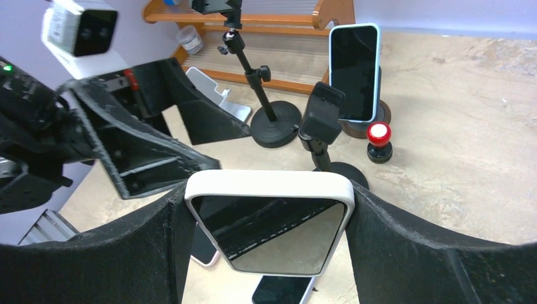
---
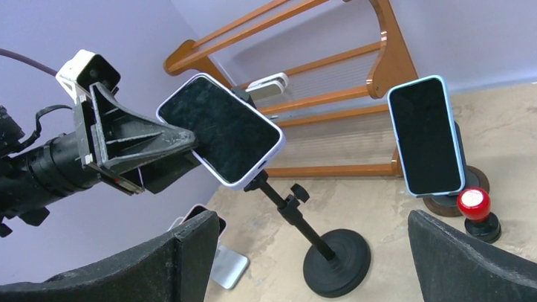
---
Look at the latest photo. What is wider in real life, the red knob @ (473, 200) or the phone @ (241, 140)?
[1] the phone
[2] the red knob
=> [1] the phone
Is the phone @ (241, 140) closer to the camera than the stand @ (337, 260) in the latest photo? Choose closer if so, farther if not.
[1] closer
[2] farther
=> [1] closer
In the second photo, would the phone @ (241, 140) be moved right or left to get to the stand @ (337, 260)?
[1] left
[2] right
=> [2] right
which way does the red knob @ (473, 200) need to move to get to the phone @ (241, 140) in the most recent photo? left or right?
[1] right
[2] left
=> [2] left
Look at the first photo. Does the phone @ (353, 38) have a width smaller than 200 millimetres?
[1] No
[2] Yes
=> [2] Yes
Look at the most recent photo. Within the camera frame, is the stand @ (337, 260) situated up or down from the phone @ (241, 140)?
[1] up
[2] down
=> [2] down
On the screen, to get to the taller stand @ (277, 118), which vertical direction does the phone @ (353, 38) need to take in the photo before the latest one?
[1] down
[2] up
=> [1] down
